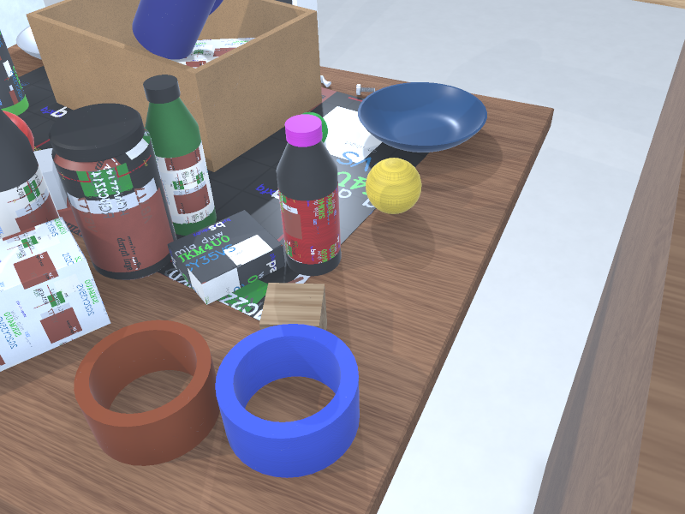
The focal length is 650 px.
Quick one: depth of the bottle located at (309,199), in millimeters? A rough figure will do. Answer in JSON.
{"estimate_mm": 546}
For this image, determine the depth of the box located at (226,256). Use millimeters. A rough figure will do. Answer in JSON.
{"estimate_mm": 587}
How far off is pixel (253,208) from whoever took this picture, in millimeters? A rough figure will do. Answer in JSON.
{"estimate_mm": 685}
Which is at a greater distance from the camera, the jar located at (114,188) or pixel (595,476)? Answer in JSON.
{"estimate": "jar located at (114,188)"}
